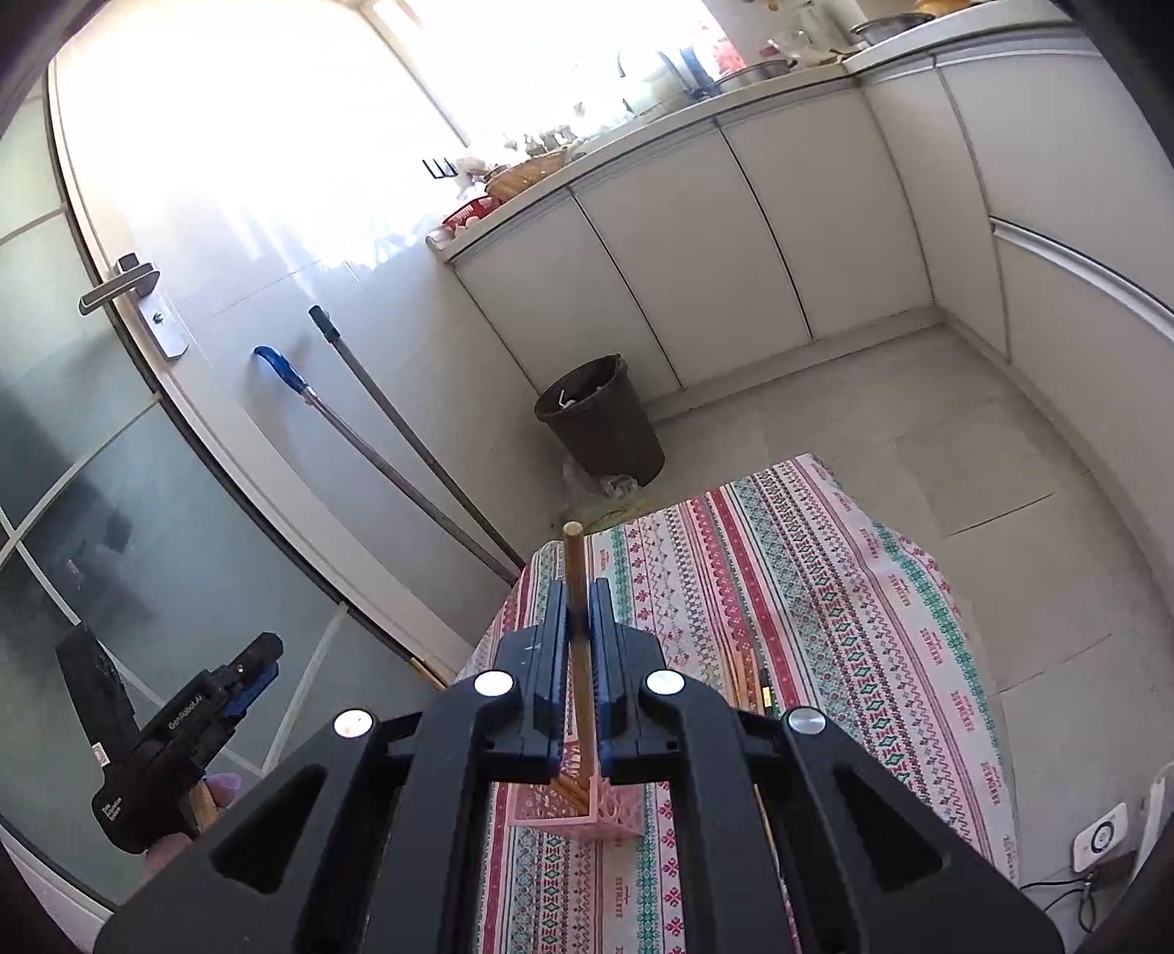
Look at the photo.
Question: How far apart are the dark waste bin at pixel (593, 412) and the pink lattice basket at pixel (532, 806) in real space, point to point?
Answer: Straight line: 84.5 centimetres.

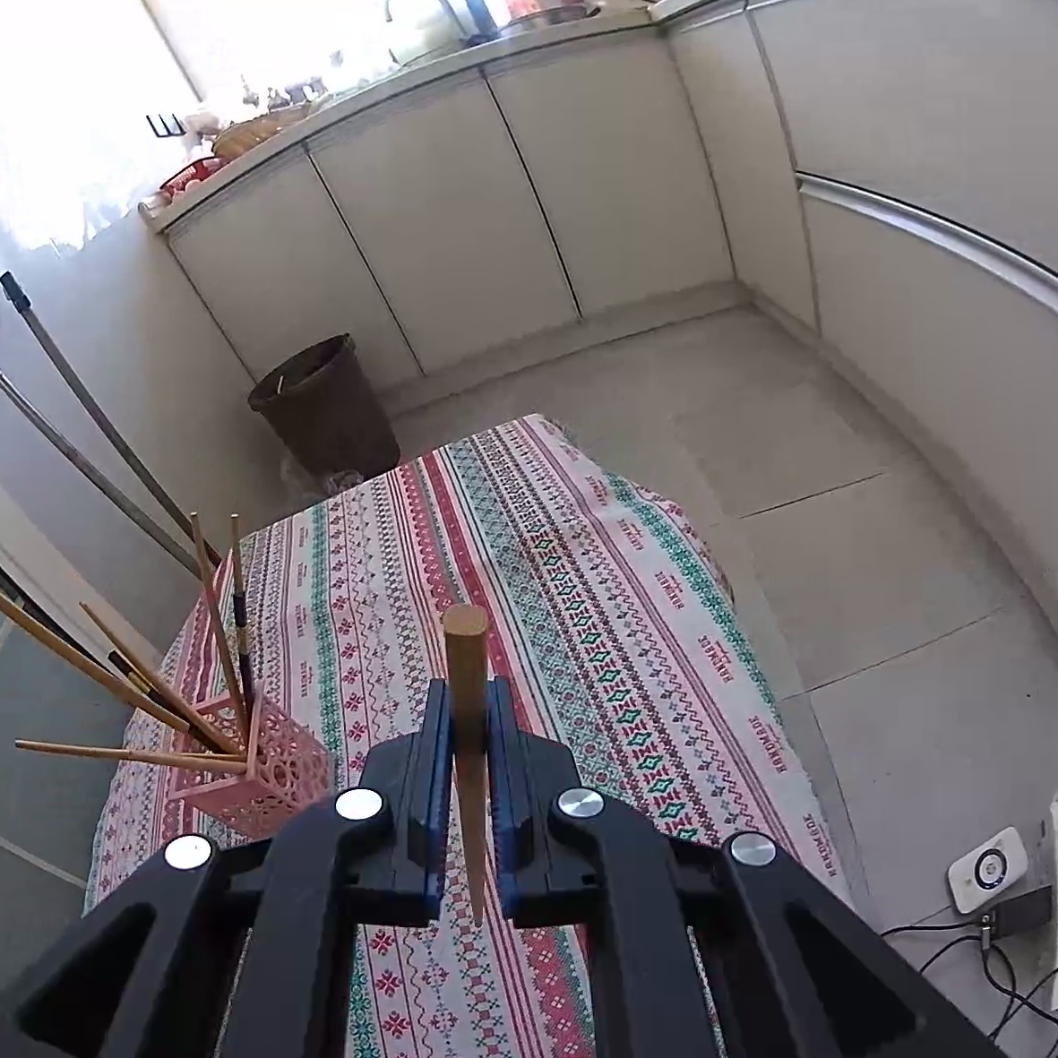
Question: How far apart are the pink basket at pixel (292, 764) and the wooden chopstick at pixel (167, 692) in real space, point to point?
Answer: Straight line: 10.1 centimetres.

